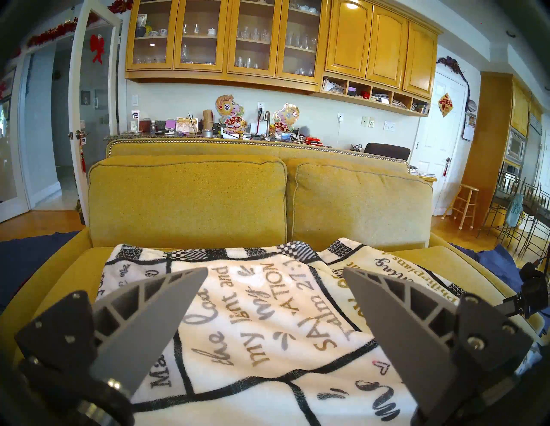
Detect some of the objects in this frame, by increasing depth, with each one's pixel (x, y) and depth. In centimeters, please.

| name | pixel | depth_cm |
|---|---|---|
| white printed blanket | [277, 335] | 29.4 |
| yellow sofa | [182, 193] | 59.6 |
| wooden wall cabinet | [150, 44] | 144.7 |
| wooden wall cabinet | [200, 31] | 150.8 |
| black office chair | [390, 151] | 160.6 |
| wooden wall cabinet | [253, 37] | 162.3 |
| wooden wall cabinet | [349, 35] | 165.5 |
| wooden wall cabinet | [387, 55] | 177.4 |
| wooden wall cabinet | [421, 58] | 181.5 |
| cartoon figure decoration | [231, 113] | 204.5 |
| cartoon figure decoration | [284, 119] | 216.5 |
| white door | [436, 140] | 255.2 |

